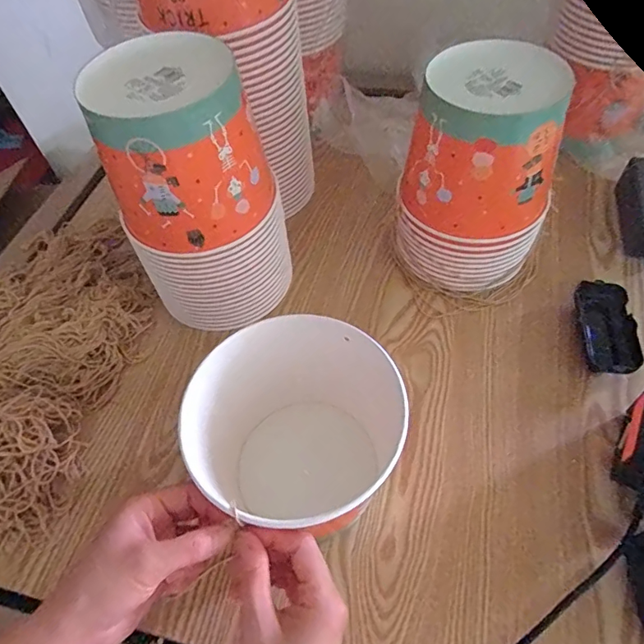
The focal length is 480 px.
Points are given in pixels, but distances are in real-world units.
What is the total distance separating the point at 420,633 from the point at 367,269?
38.1 centimetres

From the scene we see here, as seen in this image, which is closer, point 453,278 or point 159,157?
point 159,157

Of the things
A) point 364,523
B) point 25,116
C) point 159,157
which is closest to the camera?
point 159,157

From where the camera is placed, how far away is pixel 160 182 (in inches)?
15.52

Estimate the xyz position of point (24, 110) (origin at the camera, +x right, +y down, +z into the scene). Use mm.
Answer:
(-723, -513, 1164)

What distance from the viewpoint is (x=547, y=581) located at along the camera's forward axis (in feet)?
1.270

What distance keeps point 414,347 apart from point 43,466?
387mm

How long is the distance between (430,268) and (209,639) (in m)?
0.422

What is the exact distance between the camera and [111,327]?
540 mm

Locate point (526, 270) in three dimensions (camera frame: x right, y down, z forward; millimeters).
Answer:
(243, -61, 572)

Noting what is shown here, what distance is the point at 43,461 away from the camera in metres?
0.454

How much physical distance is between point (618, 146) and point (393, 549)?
1.871ft

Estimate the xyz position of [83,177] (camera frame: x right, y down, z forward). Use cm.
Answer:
(-36.9, -22.4, 74.1)

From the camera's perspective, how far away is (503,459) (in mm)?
452

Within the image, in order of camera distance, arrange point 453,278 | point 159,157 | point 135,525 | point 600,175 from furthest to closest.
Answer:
point 600,175 > point 453,278 > point 159,157 > point 135,525

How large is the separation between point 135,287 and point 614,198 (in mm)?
623

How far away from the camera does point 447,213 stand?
1.609ft

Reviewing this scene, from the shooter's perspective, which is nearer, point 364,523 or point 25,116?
point 364,523

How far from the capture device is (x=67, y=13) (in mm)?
1041

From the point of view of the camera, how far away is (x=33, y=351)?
0.501m

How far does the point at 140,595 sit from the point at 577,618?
326mm

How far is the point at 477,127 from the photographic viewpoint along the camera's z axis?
0.419 metres

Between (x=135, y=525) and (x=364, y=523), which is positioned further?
(x=364, y=523)
